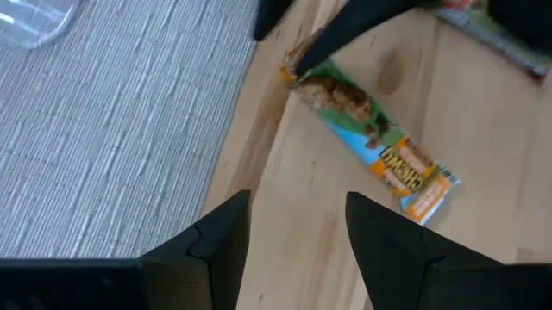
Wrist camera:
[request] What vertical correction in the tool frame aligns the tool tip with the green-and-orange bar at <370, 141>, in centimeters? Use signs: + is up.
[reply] 0.3
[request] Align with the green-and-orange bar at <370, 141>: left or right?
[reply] right
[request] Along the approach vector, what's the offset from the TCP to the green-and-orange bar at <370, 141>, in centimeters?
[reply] 7.7
